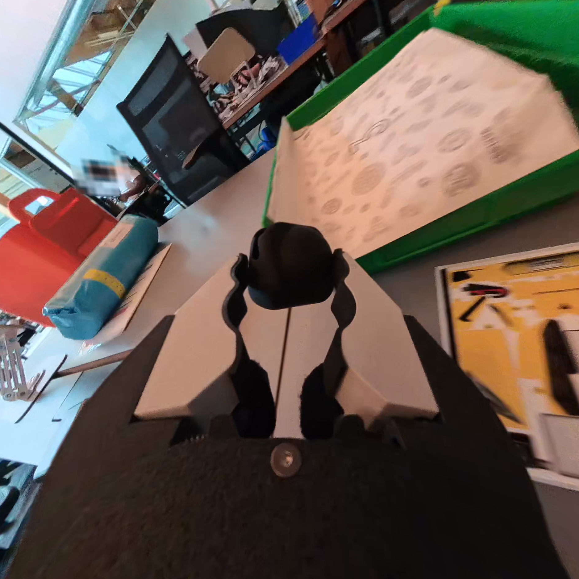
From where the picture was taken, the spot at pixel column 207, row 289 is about 4.3 in away.
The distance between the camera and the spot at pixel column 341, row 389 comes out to 2.8 in.
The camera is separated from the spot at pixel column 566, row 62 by 5.7 in.
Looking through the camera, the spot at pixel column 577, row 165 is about 5.5 in away.
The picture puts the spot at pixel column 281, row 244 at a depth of 4.8 in.
